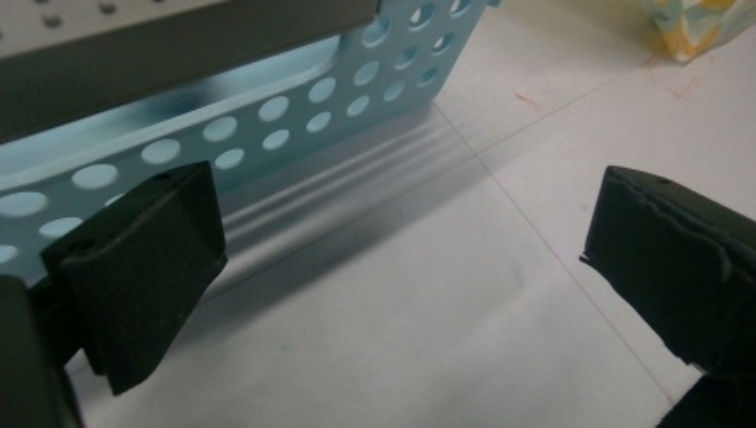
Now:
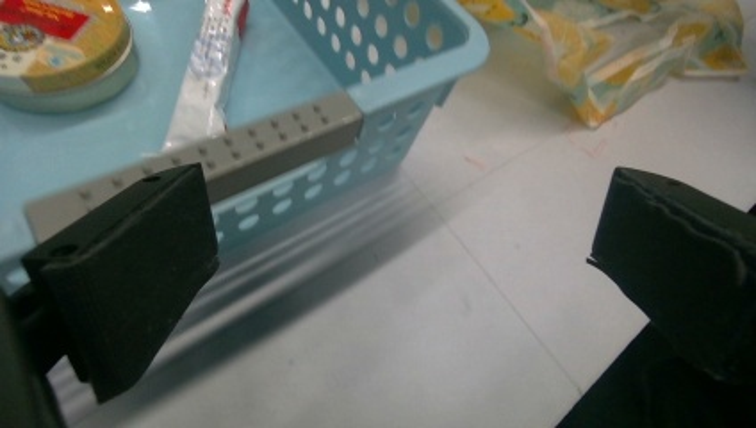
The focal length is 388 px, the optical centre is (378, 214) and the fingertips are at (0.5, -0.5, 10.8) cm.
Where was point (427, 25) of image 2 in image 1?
out of view
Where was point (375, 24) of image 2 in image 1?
out of view
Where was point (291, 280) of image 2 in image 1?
[291, 240]
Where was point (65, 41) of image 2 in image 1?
out of view
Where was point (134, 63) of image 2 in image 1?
out of view
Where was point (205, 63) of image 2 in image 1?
out of view
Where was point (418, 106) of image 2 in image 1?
[465, 1]
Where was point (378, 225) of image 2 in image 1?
[405, 175]
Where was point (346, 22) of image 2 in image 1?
out of view
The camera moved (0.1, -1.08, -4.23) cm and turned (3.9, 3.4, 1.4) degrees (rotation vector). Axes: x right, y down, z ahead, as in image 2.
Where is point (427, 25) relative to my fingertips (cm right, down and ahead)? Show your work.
Match in image 1: out of view, so can't triangulate
Depth by eye ~ 15.4 cm
Right of the camera = (x - centre x) * depth / focal length = (427 - 378) * 15.4 / 388 = 1.9 cm
Down from the camera = (y - centre y) * depth / focal length = (25 - 214) * 15.4 / 388 = -7.5 cm
Offset = (right, down, depth) - fingertips = (1.9, -7.5, 15.4) - (0.5, -0.5, 10.8) = (1.4, -7.0, 4.6) cm
Between the fingers? no
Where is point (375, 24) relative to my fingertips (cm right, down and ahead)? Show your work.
Match in image 1: out of view, so can't triangulate
Depth by eye ~ 17.9 cm
Right of the camera = (x - centre x) * depth / focal length = (375 - 378) * 17.9 / 388 = -0.1 cm
Down from the camera = (y - centre y) * depth / focal length = (24 - 214) * 17.9 / 388 = -8.8 cm
Offset = (right, down, depth) - fingertips = (-0.1, -8.8, 17.9) - (0.5, -0.5, 10.8) = (-0.6, -8.3, 7.1) cm
Between the fingers? no
